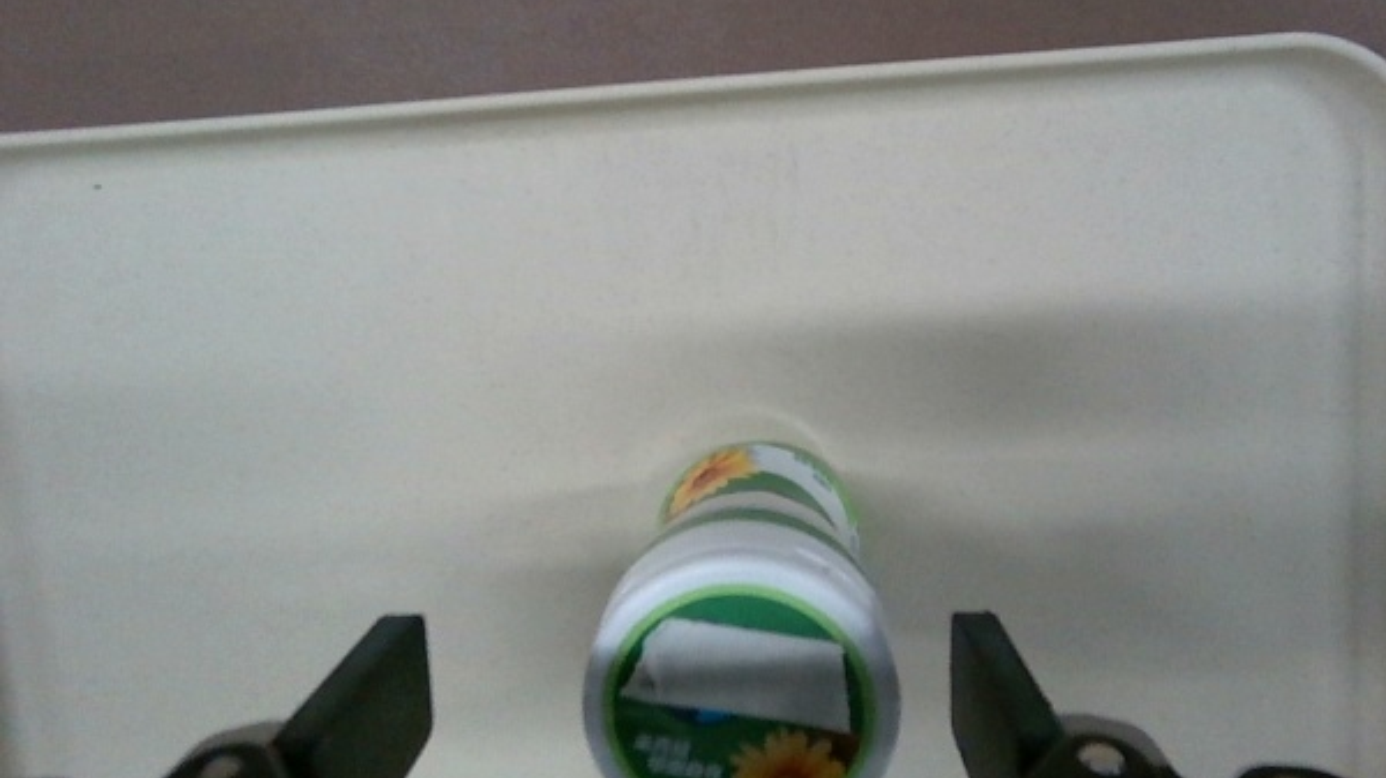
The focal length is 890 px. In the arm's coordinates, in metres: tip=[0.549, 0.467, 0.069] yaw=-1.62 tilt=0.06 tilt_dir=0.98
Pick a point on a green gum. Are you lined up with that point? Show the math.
Green gum: at (742, 682)
Where the gripper would land: (694, 620)
Error right in the image ≈ 0.009 m
Error up in the image ≈ -0.006 m
Image right, in the arm's axes = (cos(yaw), sin(yaw)) = (cos(-1.62), sin(-1.62)) = (-0.049, -0.999)
Image up, in the arm's axes = (-sin(yaw), cos(yaw)) = (0.999, -0.049)
Move = error right × image right + error up × image up = 0.009 × (-0.049, -0.999) + (-0.006) × (0.999, -0.049) = (-0.006, -0.009) m
Target = tip + move = (0.549, 0.467) + (-0.006, -0.009) = (0.543, 0.458) m
Length of the move = √((-0.006)² + (-0.009)²) = 0.011 m
Lined up (within 0.02 m)? 0.011 < 0.02, so yes
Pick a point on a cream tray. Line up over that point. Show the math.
Cream tray: at (347, 338)
Where the gripper would land: (694, 620)
Error right in the image ≈ -0.098 m
Error up in the image ≈ 0.042 m
Image right, in the arm's axes = (cos(yaw), sin(yaw)) = (cos(-1.62), sin(-1.62)) = (-0.049, -0.999)
Image up, in the arm's axes = (-sin(yaw), cos(yaw)) = (0.999, -0.049)
Move = error right × image right + error up × image up = -0.098 × (-0.049, -0.999) + 0.042 × (0.999, -0.049) = (0.047, 0.096) m
Target = tip + move = (0.549, 0.467) + (0.047, 0.096) = (0.596, 0.563) m
Length of the move = √(0.047² + 0.096²) = 0.107 m
Lined up before moving (within 0.02 m)? 0.107 ≥ 0.02, so no
